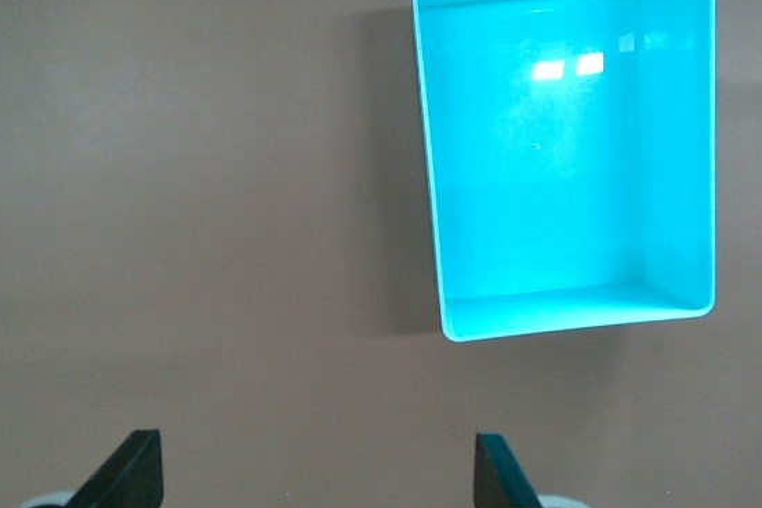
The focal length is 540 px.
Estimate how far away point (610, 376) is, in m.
0.583
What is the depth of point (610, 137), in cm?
54.0
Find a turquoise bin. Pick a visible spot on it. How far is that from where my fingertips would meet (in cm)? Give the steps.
Where the fingertips would meet: at (322, 445), depth ≈ 16.4 cm
Turquoise bin: at (565, 54), depth ≈ 52.8 cm
Forward = object depth − fingertip depth = 52.8 − 16.4 = 36.4 cm
Right of the fingertips ≈ 21.7 cm
Down from the fingertips ≈ -25.5 cm
Distance = √(forward² + right² + down²) = √(36.4² + 21.7² + (-25.5)²) = 49.5 cm
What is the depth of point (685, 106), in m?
0.464
